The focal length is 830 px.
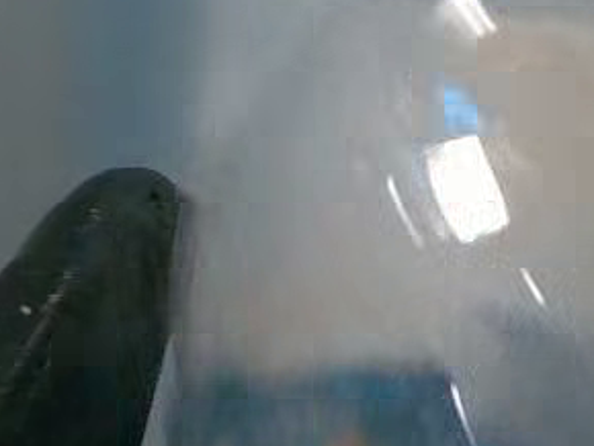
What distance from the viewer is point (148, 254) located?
8.6 cm

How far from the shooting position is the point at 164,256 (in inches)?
3.50

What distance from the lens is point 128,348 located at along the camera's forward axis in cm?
8.2

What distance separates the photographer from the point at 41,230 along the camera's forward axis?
0.079 metres

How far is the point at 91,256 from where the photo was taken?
7.5 centimetres

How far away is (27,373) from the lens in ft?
0.217

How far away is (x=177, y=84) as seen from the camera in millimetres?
126

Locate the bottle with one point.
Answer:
[470,295]
